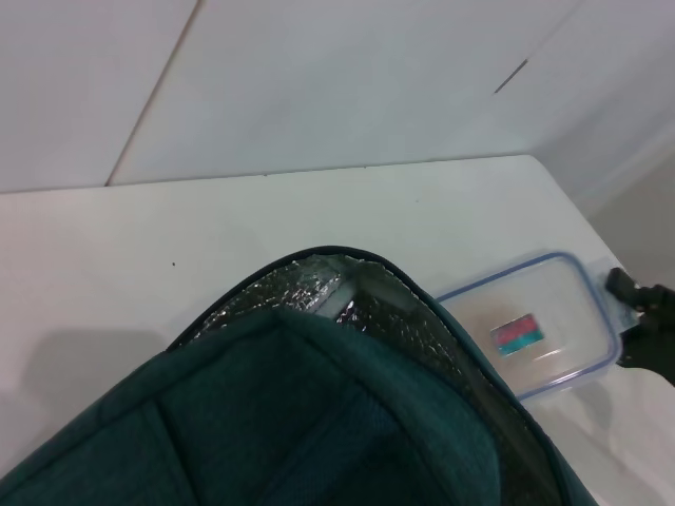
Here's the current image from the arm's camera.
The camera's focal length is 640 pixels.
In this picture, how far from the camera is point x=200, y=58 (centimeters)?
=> 37.5
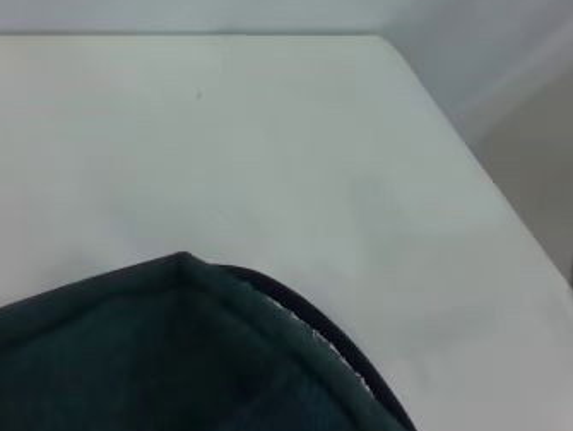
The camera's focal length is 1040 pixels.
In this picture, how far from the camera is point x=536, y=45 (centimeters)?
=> 123.9
